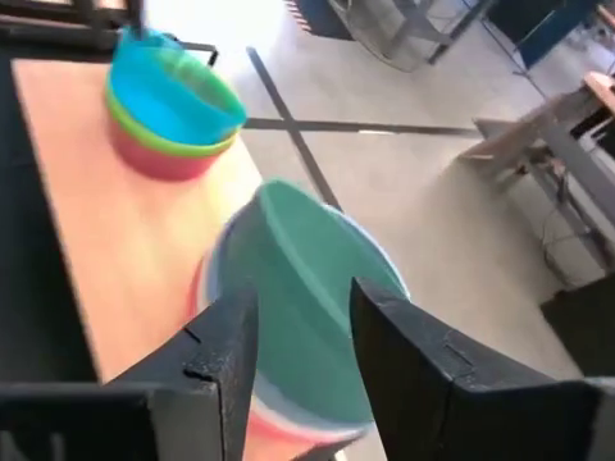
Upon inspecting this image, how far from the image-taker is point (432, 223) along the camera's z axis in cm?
227.5

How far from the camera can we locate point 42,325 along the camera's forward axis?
14.97 inches

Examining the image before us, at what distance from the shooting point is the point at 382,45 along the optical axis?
3196 millimetres

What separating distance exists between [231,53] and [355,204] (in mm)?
1070

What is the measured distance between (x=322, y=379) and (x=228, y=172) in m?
0.252

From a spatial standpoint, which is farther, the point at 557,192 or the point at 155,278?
the point at 557,192

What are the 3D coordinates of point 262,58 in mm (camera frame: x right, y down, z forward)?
(-261, -976, 2355)

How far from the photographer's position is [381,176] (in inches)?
90.20

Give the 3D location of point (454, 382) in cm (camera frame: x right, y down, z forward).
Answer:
(2.1, 2.2, 6.2)

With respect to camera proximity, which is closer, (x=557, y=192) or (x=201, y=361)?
(x=201, y=361)

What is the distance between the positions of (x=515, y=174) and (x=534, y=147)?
0.280m

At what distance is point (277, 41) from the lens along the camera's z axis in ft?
8.334

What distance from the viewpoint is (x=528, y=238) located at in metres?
2.701

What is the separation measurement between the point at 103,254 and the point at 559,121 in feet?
9.154

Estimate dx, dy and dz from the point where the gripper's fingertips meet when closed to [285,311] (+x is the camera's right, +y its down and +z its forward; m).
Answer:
(-0.014, 0.023, 0.107)

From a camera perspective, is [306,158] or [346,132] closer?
[306,158]

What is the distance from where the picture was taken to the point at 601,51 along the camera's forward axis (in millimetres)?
3906

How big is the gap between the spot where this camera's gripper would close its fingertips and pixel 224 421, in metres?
0.052

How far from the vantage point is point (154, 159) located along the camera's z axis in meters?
0.348

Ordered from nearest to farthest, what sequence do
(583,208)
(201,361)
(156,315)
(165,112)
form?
(201,361) < (156,315) < (165,112) < (583,208)

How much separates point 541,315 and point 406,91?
1686 mm

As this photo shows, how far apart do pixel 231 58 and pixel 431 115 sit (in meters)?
1.498

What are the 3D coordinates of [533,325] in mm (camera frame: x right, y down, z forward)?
(1154, 490, 2229)

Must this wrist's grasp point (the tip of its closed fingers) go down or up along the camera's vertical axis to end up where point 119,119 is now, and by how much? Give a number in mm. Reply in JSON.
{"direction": "up", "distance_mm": 110}

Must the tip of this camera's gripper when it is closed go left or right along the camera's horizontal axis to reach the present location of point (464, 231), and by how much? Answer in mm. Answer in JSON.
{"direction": "right", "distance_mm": 861}

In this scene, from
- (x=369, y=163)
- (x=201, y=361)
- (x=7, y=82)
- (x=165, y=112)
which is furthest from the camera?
(x=369, y=163)

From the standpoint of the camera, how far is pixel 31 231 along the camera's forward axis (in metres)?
0.420
